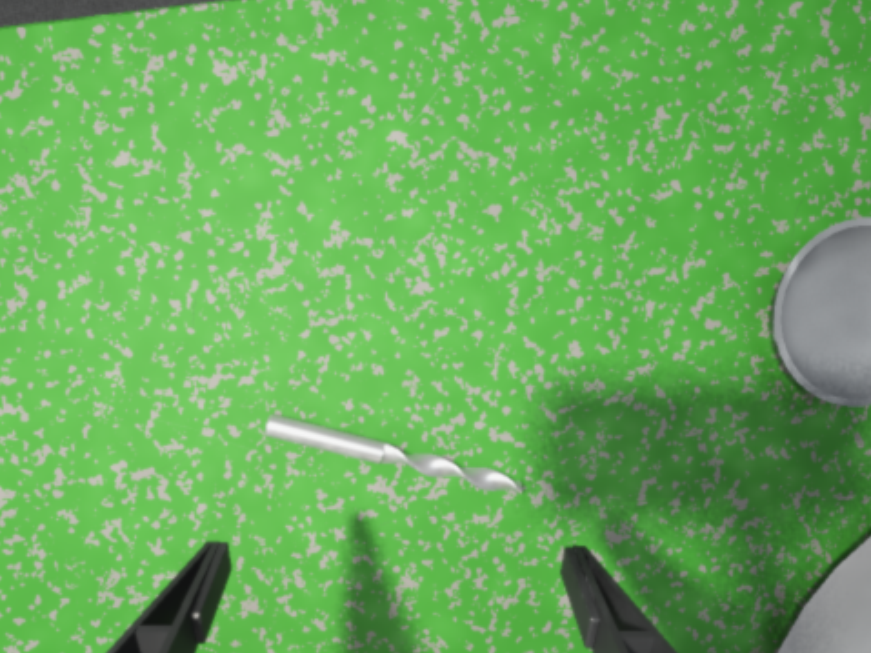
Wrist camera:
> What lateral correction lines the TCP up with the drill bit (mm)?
left by 7
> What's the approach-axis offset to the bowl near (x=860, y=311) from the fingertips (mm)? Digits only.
142
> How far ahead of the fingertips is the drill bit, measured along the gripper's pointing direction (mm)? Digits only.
99
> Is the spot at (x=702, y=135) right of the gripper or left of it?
right
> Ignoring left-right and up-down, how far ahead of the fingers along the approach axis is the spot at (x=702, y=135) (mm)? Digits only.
167
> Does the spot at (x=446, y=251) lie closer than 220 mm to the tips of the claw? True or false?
True.
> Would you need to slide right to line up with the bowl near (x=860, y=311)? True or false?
True.
